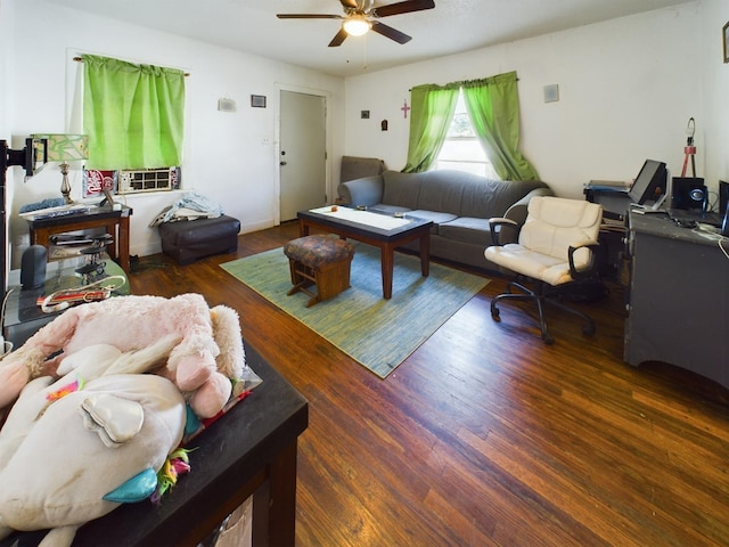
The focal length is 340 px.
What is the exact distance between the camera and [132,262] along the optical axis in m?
3.55

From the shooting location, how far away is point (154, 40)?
3498mm

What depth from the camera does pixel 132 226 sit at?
146 inches

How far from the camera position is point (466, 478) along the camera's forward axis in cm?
133

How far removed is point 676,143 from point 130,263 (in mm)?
5248

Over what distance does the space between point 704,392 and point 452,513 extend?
1.58 meters

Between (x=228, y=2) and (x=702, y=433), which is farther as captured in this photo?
(x=228, y=2)

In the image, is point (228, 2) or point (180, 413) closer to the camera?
point (180, 413)

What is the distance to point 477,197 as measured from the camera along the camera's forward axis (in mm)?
3893

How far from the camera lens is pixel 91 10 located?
307 centimetres

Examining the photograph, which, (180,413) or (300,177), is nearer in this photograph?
(180,413)

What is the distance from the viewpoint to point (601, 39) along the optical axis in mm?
3182

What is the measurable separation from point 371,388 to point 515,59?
3847 mm

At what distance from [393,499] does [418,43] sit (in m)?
4.22

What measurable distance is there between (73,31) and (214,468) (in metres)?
4.26

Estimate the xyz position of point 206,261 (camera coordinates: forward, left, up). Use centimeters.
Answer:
(364, 168, 13)

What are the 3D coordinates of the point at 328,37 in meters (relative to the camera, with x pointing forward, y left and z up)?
(3.60, 0.38, 2.49)

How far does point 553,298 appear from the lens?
2.85m

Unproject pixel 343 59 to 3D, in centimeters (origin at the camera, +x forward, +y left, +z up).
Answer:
(445, 27, 278)

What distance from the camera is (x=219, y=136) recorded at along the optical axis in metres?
4.19

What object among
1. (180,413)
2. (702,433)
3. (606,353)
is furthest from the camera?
(606,353)

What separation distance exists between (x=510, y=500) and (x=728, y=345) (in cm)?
131

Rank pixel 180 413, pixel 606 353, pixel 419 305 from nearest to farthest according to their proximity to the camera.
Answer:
1. pixel 180 413
2. pixel 606 353
3. pixel 419 305
